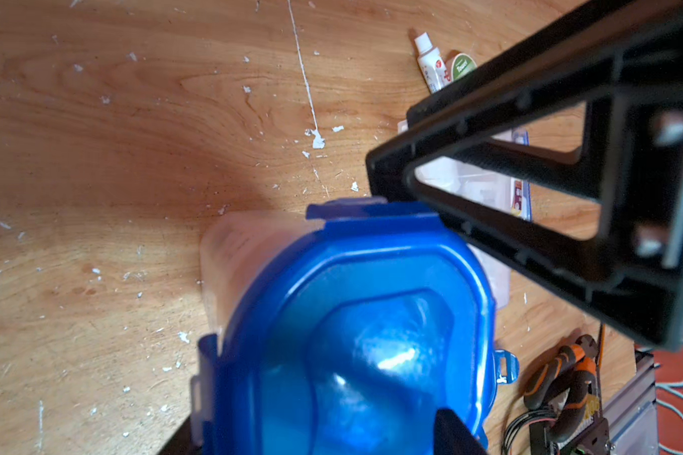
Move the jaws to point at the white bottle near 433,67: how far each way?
It needs 3.5 inches to the right and 3.0 inches up.
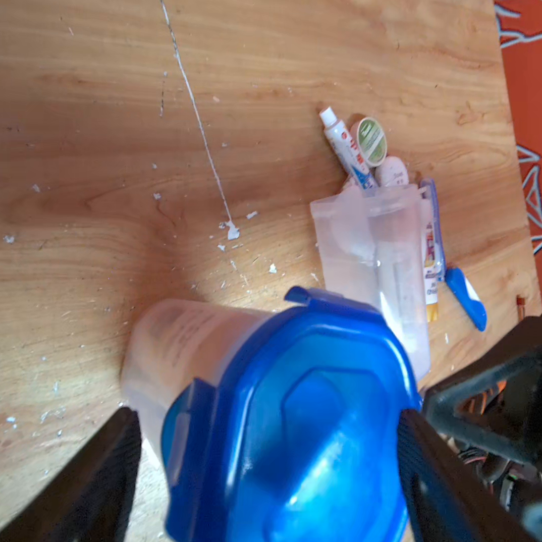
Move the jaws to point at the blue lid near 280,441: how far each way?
It needs 0.1 inches to the right and 0.2 inches down.
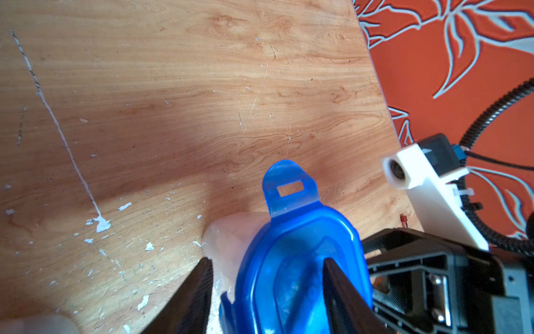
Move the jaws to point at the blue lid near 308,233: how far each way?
It needs 0.8 inches to the right and 0.6 inches up.
